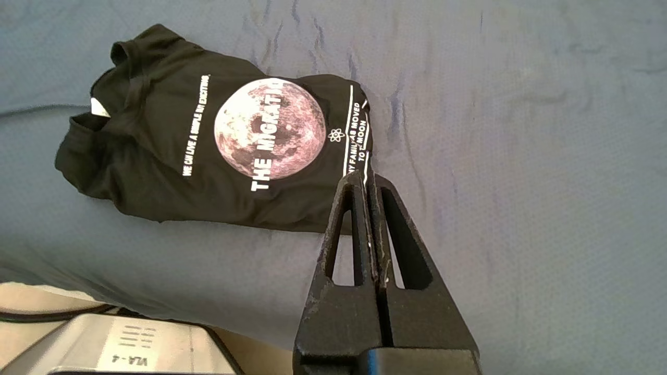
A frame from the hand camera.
| nearer item, the spot at (54, 80) vs the spot at (244, 30) | the spot at (54, 80) |
| camera proximity the spot at (160, 252) vs the spot at (367, 83) | the spot at (160, 252) |
| the spot at (613, 271) ↔ the spot at (160, 252) distance | 541mm |
| the spot at (613, 271) depth | 401mm |
| front-most of the spot at (29, 65), the spot at (160, 249) | the spot at (160, 249) |
| real distance the spot at (160, 249) to the spot at (367, 83) | 361mm |
| dist the spot at (54, 80) to the spot at (244, 30) | 277mm |
